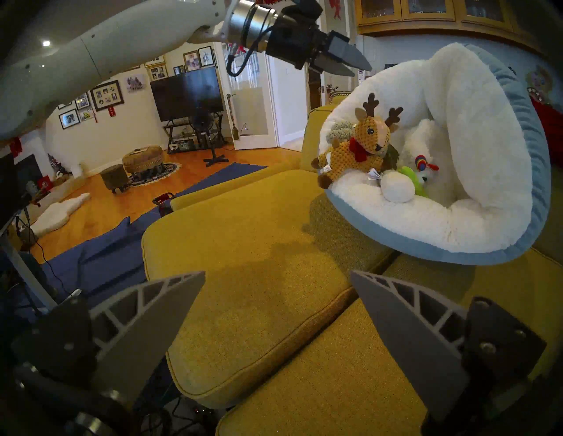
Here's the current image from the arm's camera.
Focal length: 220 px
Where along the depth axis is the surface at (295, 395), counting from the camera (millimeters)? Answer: About 250 millimeters.
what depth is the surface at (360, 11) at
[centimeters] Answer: It's roughly 143.2 centimeters from the lens.
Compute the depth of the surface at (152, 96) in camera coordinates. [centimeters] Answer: 409.7 centimeters from the camera.
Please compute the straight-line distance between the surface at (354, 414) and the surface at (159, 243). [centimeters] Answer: About 56.3 centimeters apart.
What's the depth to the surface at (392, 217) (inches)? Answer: 13.4 inches or so.
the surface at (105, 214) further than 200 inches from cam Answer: No
